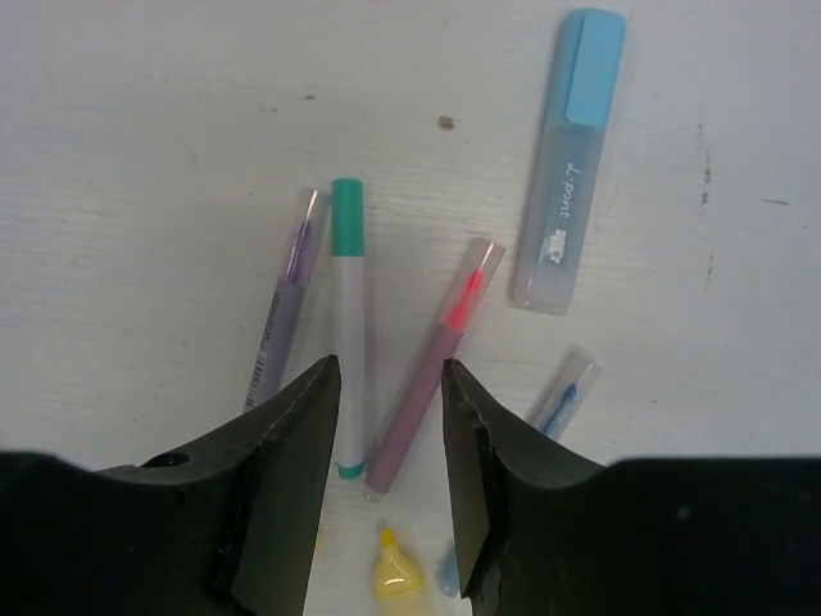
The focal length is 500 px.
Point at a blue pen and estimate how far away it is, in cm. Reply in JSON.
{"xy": [592, 37], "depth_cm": 18.8}
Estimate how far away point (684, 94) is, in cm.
20.5
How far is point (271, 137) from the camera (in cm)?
20.1
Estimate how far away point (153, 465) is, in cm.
7.4
